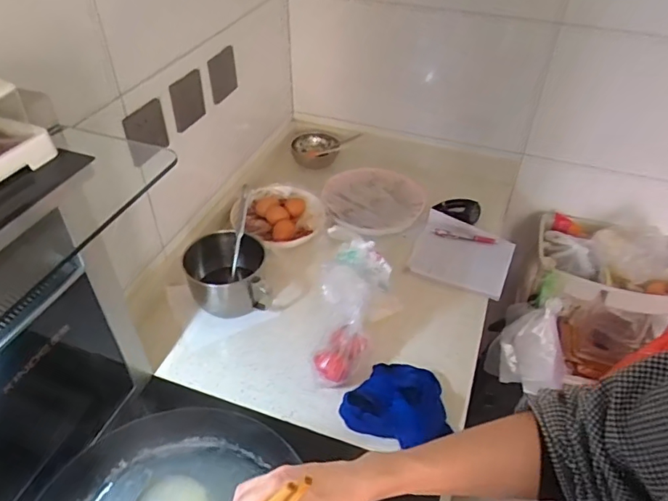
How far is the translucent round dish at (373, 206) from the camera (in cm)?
114.1
